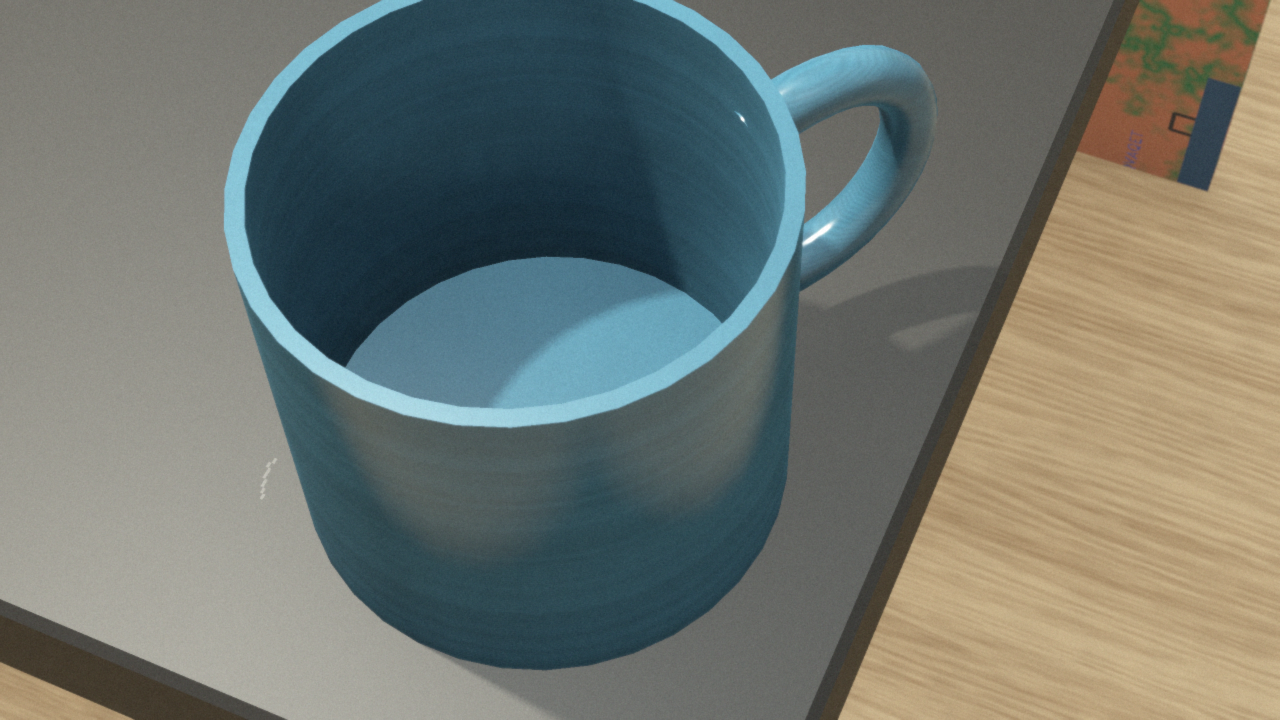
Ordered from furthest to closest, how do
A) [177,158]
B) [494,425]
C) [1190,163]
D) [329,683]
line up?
[1190,163]
[177,158]
[329,683]
[494,425]

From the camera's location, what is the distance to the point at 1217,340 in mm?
1266

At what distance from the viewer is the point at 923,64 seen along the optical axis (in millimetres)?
425

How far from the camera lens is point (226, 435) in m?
0.379

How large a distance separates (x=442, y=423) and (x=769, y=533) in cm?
9.4

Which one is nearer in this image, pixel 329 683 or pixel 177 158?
pixel 329 683

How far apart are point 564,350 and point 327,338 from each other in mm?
44

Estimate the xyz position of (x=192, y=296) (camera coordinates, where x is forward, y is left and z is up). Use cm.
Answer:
(39.7, 8.5, 1.2)

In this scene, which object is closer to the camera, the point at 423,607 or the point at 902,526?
the point at 423,607

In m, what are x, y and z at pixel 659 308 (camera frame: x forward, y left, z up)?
(0.388, -0.004, 0.010)

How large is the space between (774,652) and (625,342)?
66 mm

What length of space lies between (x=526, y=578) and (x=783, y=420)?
0.166 ft

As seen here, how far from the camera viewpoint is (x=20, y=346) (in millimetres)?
391

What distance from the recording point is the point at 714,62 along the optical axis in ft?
1.080

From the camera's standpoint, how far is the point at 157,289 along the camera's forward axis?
1.305ft

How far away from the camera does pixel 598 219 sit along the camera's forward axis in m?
0.383

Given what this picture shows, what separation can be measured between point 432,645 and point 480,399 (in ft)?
0.159

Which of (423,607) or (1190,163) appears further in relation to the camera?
(1190,163)

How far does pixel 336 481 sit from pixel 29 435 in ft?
0.288

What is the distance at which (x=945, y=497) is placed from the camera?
3.969 ft

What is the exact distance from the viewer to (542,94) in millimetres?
356

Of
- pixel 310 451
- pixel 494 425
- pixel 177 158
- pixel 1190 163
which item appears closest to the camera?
pixel 494 425

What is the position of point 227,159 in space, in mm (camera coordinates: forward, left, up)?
(415, 82, 40)
